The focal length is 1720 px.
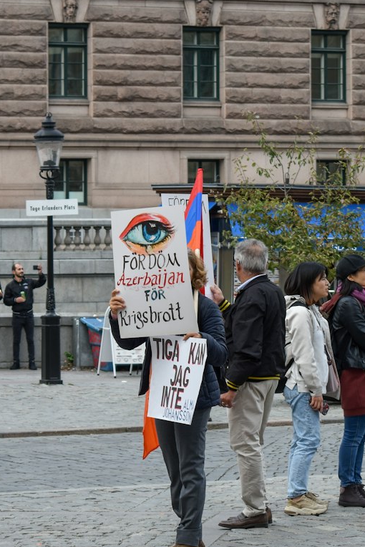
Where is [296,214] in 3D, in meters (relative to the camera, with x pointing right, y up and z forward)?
(1.68, 0.87, 25.26)

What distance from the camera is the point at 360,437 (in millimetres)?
12936

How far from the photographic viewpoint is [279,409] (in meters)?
23.2

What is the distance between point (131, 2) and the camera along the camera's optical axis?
4237 centimetres

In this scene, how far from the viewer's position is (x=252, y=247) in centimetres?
1211

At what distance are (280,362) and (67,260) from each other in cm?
1968

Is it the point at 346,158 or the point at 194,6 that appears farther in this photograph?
the point at 194,6

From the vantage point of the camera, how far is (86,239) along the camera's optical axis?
33.0 m

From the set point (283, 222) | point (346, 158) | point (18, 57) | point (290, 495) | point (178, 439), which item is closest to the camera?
point (178, 439)

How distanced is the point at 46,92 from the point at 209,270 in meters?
28.4

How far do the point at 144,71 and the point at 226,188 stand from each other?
626 inches

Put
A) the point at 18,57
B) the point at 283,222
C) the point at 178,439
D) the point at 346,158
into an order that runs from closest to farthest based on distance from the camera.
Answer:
the point at 178,439, the point at 283,222, the point at 346,158, the point at 18,57

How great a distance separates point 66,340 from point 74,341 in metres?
0.18

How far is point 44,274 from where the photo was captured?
3050 cm

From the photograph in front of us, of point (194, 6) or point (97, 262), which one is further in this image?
point (194, 6)

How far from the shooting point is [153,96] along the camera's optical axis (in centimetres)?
4246

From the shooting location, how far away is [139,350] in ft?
89.9

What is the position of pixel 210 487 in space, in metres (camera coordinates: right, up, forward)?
(0.23, -1.77, 14.31)

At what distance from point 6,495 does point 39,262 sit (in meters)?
19.1

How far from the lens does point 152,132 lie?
42492 mm

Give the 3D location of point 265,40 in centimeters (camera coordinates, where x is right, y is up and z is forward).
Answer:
(211, 593, 4361)

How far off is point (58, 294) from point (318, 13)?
609 inches

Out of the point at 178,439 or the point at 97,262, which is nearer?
the point at 178,439
